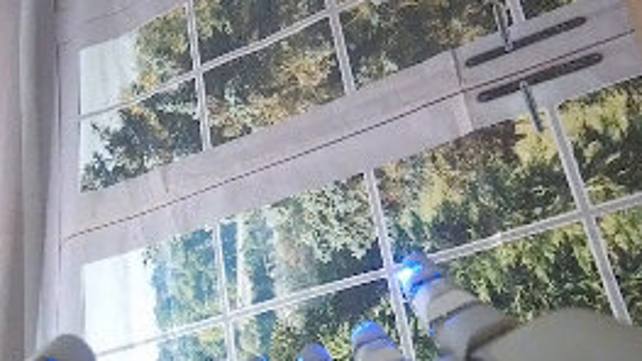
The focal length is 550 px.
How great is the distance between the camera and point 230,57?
2.502 feet

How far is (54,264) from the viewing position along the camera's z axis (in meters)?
0.714

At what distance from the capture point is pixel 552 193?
0.571 meters

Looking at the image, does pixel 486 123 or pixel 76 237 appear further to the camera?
pixel 76 237

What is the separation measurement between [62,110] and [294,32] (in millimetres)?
368

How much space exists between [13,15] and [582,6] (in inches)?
32.28

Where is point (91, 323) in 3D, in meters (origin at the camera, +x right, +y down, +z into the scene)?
(-0.292, 0.167, 0.661)

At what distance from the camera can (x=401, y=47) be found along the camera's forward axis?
0.685 metres

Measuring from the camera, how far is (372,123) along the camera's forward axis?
659 millimetres

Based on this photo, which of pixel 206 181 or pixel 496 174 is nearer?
pixel 496 174

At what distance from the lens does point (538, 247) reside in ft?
1.820

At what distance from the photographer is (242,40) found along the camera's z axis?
767 mm

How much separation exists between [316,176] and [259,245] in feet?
0.326

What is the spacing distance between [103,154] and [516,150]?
21.09 inches

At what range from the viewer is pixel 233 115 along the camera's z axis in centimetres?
72.5

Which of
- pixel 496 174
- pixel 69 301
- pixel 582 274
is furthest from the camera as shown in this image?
pixel 69 301

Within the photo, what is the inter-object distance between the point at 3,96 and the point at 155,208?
1.095ft

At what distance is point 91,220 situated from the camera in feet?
2.379

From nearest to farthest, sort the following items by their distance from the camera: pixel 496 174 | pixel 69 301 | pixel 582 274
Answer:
1. pixel 582 274
2. pixel 496 174
3. pixel 69 301

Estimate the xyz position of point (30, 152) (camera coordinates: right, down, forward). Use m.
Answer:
(-0.428, -0.035, 0.795)

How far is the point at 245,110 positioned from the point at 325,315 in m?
0.276

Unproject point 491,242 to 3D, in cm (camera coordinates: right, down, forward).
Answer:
(17.3, 6.2, 56.9)

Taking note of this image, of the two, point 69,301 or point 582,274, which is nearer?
point 582,274
